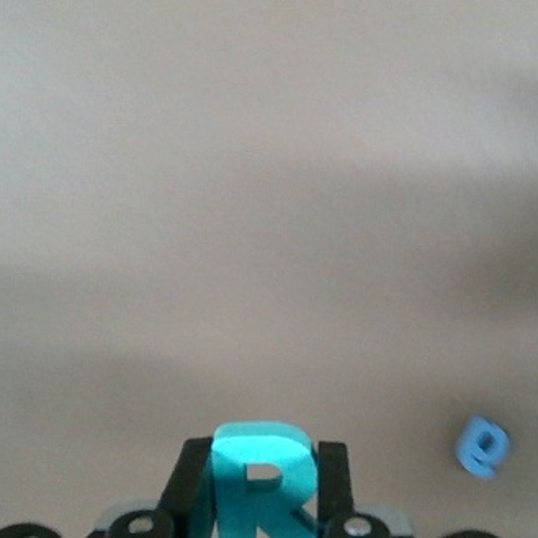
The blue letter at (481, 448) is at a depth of 15.1 inches.
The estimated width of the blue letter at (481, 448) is 1.2 inches.
